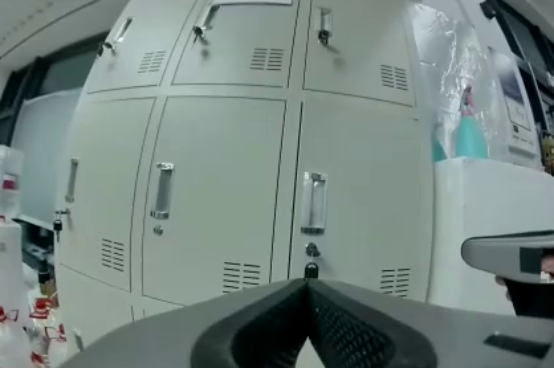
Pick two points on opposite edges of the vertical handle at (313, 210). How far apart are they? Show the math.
True size ≈ 10.9 cm
Opposite edges: (313, 235), (315, 172)
Apparent size = √((315 − 313)² + (235 − 172)²) = 63 px
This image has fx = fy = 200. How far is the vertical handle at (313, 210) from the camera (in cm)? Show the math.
Depth = focal length × true size ÷ apparent size = 200 × 10.9 ÷ 63 = 34.6 cm
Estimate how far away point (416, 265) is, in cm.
35.2
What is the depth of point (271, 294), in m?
0.087
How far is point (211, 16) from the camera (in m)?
0.393
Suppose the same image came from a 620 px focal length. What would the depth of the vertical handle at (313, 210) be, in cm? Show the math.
Depth = focal length × true size ÷ apparent size = 620 × 10.9 ÷ 63 = 107.3 cm
